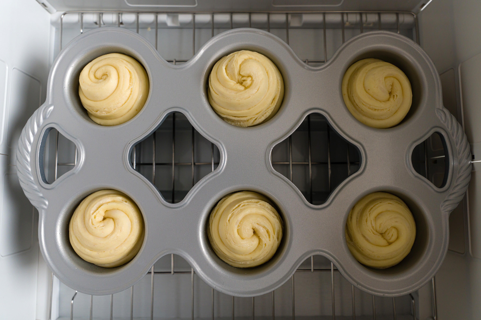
1. How far do you reckon the handle cutout @ (56, 155) is from the swirled dough @ (107, 229)? Measure in m. Roughly is fine. Reply in plain English.
approx 0.12 meters
2. Depth reading at the handle cutout @ (56, 155)? Measure in m. Roughly is fine. Reply in plain English.
Approximately 0.34 meters.
3. How far does the camera sit from the gray nonstick baking pan @ (242, 165)? Measure in m. Roughly is fine. Reply in plain English.
About 0.29 meters from the camera.
4. Which is further off, the swirled dough @ (107, 229) or the surface at (22, 204)? Reply in plain English.
The surface at (22, 204) is deeper.
5. As seen in the photo, which lies farther from the camera: the surface at (317, 185) or the surface at (401, 160)? Reply in plain English.
The surface at (317, 185), by depth.
6. Calculate the distance from the surface at (317, 185) to the pan handle @ (457, 161). Measure in m. Roughly is fine. Reply in plain English.
0.13 meters or so.
7. i need the depth for the pan handle @ (457, 161)
Measure in m. Roughly is fine. Reply in plain English.
Estimated at 0.29 meters.
8. Need depth of the surface at (17, 259) from the camera. Measure in m. Roughly is fine. Reply in plain English.
About 0.32 meters from the camera.
